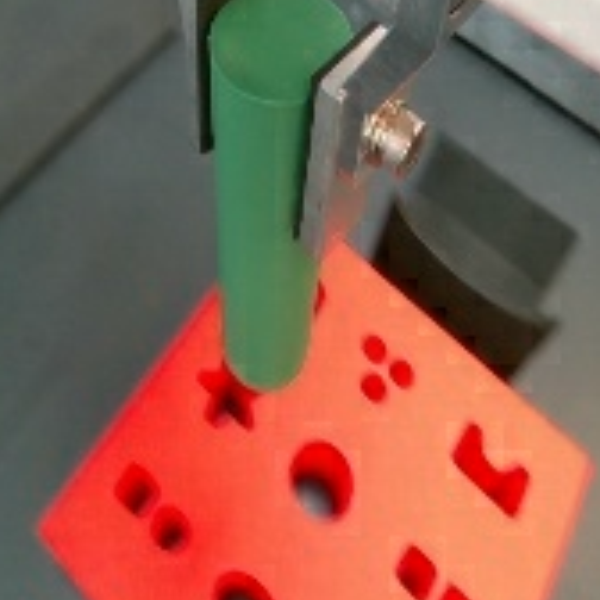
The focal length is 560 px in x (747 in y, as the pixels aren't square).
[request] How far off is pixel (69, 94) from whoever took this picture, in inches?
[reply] 17.5 inches
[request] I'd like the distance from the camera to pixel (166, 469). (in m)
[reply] 0.310 metres
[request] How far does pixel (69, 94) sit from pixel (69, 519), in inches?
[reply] 10.8 inches
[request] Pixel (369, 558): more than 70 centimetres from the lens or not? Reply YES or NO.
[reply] NO
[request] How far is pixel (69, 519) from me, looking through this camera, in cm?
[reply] 29.2 centimetres
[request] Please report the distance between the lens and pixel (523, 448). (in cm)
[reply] 34.9 centimetres
